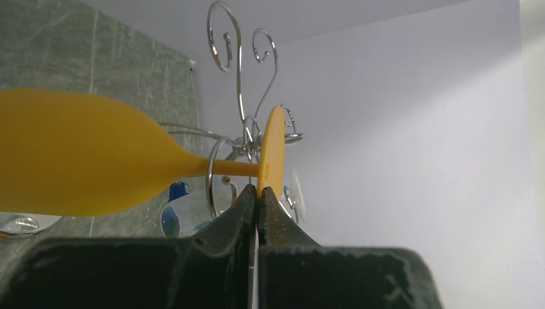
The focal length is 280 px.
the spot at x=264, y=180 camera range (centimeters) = 13.8
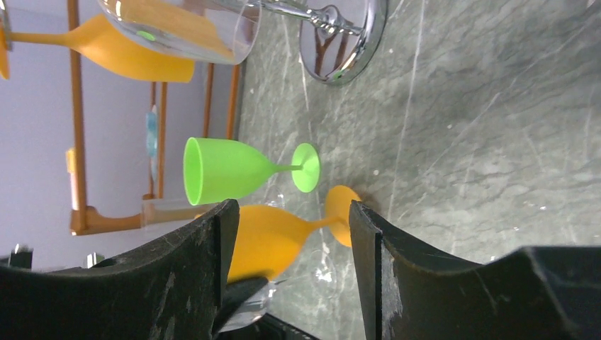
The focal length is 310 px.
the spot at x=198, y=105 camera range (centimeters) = 84.0
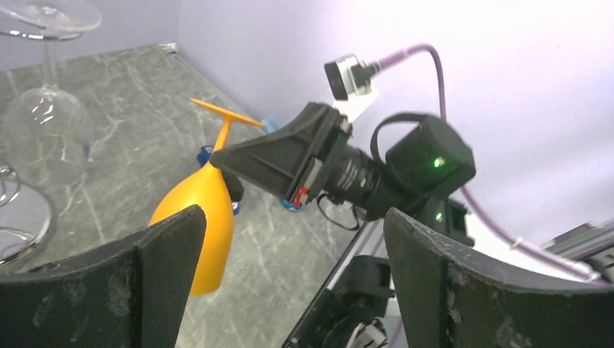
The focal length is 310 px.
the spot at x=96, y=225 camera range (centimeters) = 47.6
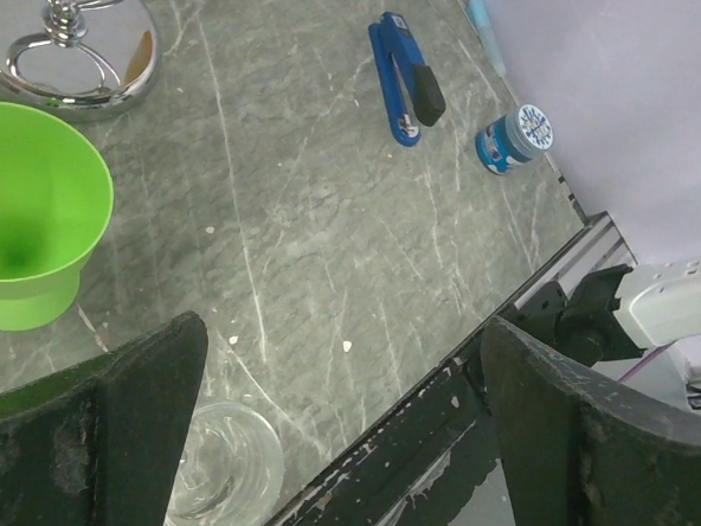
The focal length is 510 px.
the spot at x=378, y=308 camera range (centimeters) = 50.1
